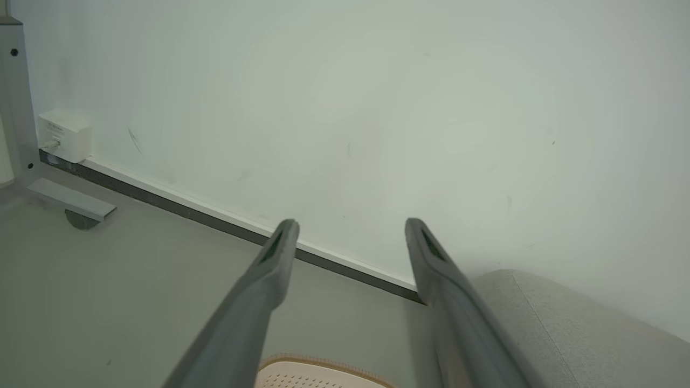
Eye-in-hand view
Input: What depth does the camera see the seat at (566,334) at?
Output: Its depth is about 46.9 centimetres.
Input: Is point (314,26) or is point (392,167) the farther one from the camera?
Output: Point (392,167), I'd say.
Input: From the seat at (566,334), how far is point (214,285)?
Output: It's about 73.7 centimetres.
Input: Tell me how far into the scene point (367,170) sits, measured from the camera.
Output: 63.5 centimetres.
